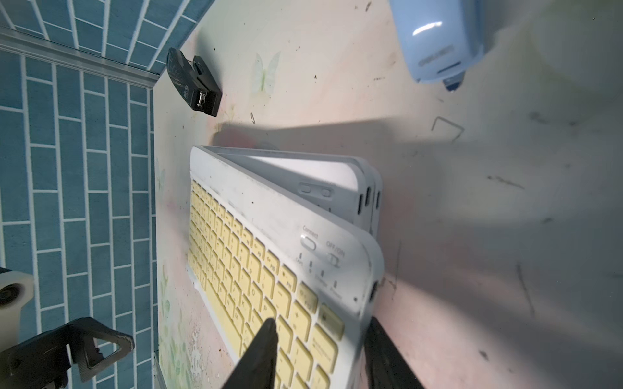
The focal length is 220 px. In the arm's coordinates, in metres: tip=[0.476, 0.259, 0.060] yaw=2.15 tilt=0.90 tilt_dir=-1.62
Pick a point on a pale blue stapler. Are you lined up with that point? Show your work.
Pale blue stapler: pixel (435, 41)
Spot straight below the gripper: (315, 326)
Offset right in the picture ≈ 0.044 m
Offset up in the picture ≈ 0.102 m
Picture right, in the arm's axes = (cos(yaw), sin(yaw)) = (cos(2.15), sin(2.15)) = (-0.547, 0.837)
Picture up, in the arm's axes = (-sin(yaw), cos(yaw)) = (-0.837, -0.547)
Move = offset right × picture right + offset up × picture up = 0.044 × (-0.547, 0.837) + 0.102 × (-0.837, -0.547) = (-0.109, -0.019) m
Goal = tip + move = (0.476, 0.259) + (-0.109, -0.019) = (0.367, 0.240) m
Distance to move = √((-0.109)² + (-0.019)²) = 0.111 m
Lined up (within 0.02 m)? 0.111 ≥ 0.02, so no
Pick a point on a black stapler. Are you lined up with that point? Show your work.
Black stapler: pixel (194, 83)
Spot straight below the gripper: (315, 326)
Offset right in the picture ≈ -0.206 m
Offset up in the picture ≈ 0.179 m
Picture right, in the arm's axes = (cos(yaw), sin(yaw)) = (cos(2.15), sin(2.15)) = (-0.547, 0.837)
Picture up, in the arm's axes = (-sin(yaw), cos(yaw)) = (-0.837, -0.547)
Move = offset right × picture right + offset up × picture up = -0.206 × (-0.547, 0.837) + 0.179 × (-0.837, -0.547) = (-0.037, -0.270) m
Goal = tip + move = (0.476, 0.259) + (-0.037, -0.270) = (0.439, -0.011) m
Distance to move = √((-0.037)² + (-0.270)²) = 0.273 m
Lined up (within 0.02 m)? 0.273 ≥ 0.02, so no
